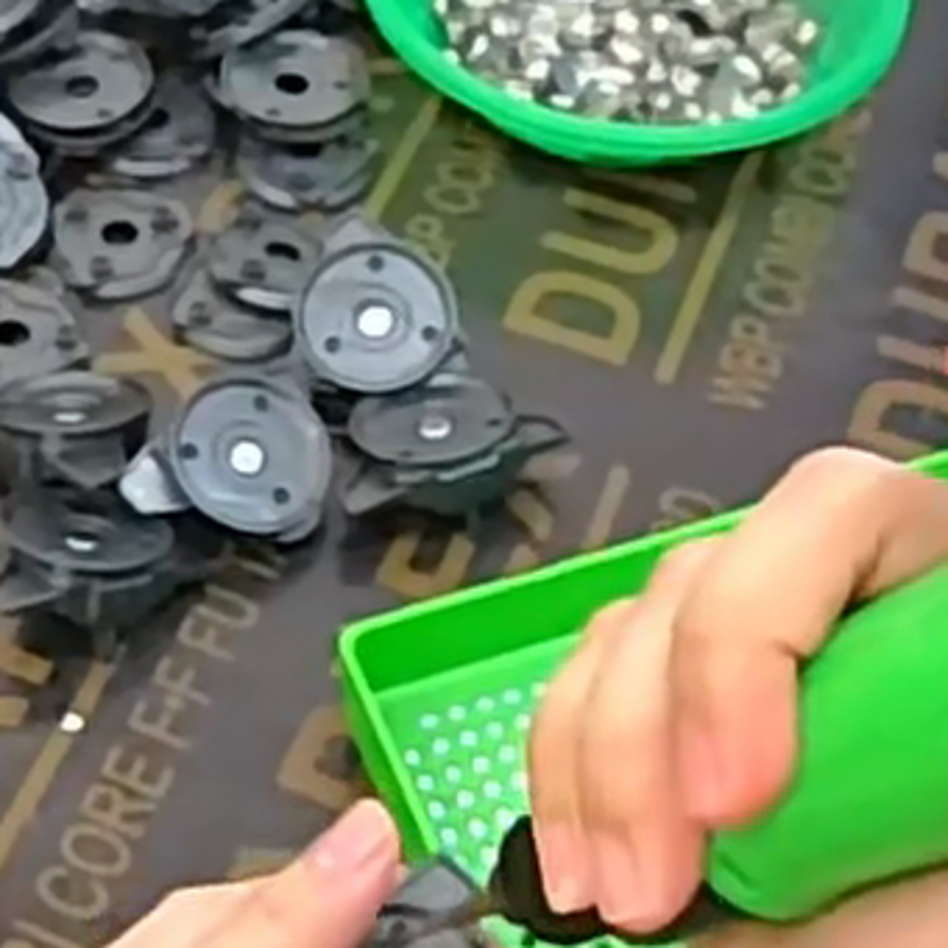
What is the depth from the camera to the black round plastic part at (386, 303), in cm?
51.3
